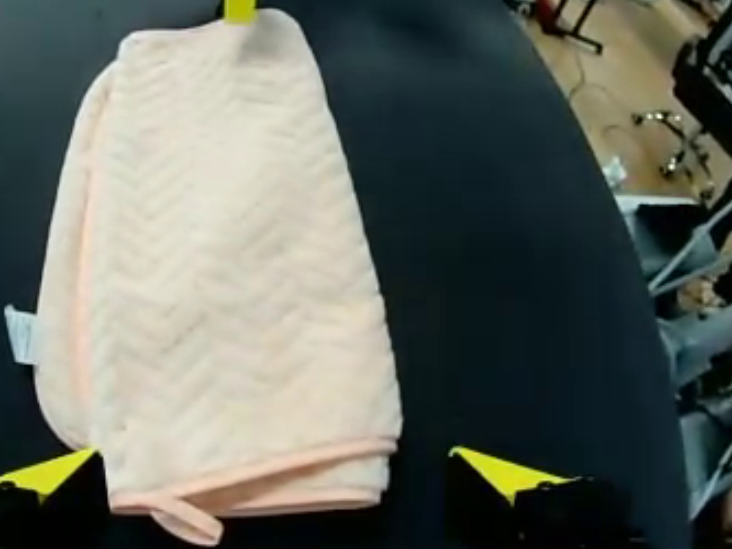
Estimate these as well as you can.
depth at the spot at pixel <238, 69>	11.9 inches
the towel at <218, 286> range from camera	9.1 inches
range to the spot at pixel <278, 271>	9.6 inches
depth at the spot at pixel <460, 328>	11.6 inches
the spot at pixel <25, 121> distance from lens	11.2 inches
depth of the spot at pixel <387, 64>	15.6 inches
